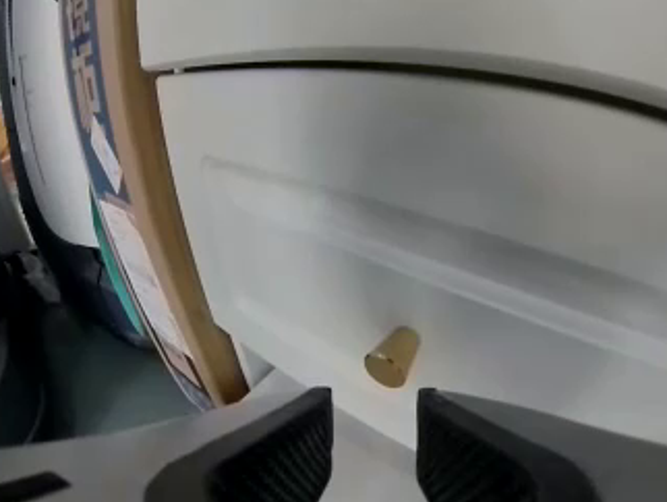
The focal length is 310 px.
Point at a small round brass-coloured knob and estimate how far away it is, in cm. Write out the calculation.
Location: (390, 355)
Edge pixels: (374, 381), (419, 335)
Size in the image = sqrt((419 - 374)^2 + (381 - 335)^2) = 64 px
Actual size: about 2.8 cm
Depth = focal length * actual size / size in the image = 310 * 2.8 / 64 = 13.6 cm
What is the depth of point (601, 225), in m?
0.077
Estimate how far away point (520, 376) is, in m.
0.115
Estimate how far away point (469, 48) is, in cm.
7.0
